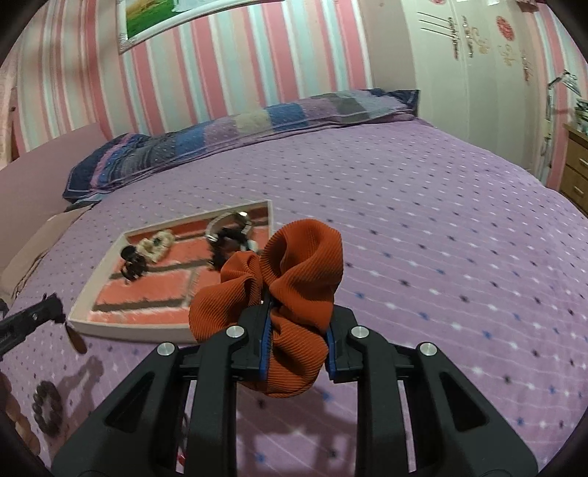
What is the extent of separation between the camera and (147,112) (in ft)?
4.364

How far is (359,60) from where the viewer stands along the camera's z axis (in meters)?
1.280

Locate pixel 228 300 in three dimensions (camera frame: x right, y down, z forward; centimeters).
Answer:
(-2.8, 2.9, 9.2)

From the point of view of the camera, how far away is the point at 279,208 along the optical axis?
1.380 ft

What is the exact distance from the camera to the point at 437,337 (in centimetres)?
16.1

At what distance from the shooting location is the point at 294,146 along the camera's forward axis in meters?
0.790

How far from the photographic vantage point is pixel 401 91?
3.326 ft

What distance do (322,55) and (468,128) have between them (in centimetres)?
112.6

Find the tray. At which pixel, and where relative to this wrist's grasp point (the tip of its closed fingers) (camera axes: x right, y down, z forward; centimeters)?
(128,332), offset (-19.2, 7.8, 6.4)

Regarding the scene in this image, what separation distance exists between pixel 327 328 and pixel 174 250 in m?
0.355

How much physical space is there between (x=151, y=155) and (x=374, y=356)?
1.271 meters

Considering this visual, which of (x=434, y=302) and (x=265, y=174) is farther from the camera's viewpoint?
(x=265, y=174)

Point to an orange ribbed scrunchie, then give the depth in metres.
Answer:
[301,271], 0.086 metres

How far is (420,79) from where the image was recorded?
0.869m

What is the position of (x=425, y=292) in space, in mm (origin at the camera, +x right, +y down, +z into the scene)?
(140, 63, 207)

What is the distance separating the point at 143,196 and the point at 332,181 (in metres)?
0.680

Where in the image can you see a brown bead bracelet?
(48,410)

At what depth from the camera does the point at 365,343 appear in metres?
0.068

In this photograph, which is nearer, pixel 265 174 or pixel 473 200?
pixel 473 200

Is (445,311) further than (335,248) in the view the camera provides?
Yes
